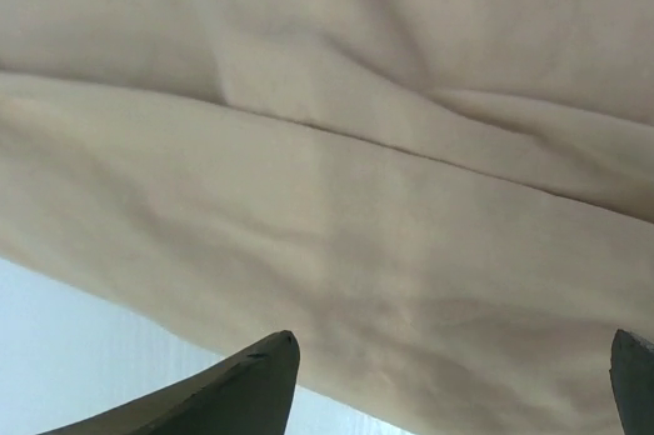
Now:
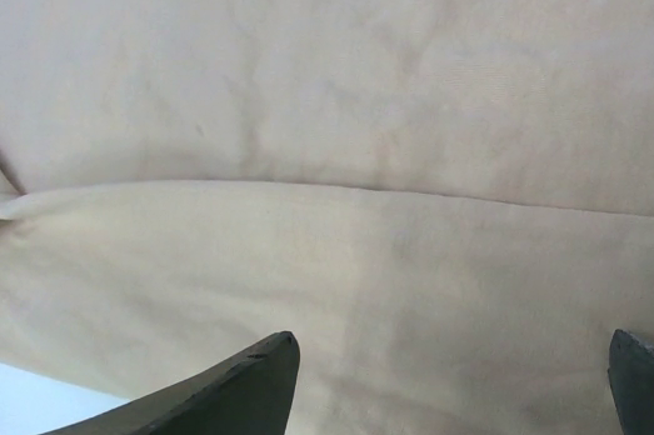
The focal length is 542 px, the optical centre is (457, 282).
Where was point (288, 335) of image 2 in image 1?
on the gripper
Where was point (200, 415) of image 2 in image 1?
on the gripper
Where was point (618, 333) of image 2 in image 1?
on the gripper
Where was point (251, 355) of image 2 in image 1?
on the gripper
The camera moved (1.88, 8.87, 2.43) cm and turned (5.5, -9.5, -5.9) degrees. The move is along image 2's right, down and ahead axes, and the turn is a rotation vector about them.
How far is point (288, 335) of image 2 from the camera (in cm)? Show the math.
Match in image 1: it moves with the camera, so can't triangulate
Depth ≈ 14.2 cm
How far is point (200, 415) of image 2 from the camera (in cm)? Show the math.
Match in image 1: it moves with the camera, so can't triangulate
Depth ≈ 9.4 cm
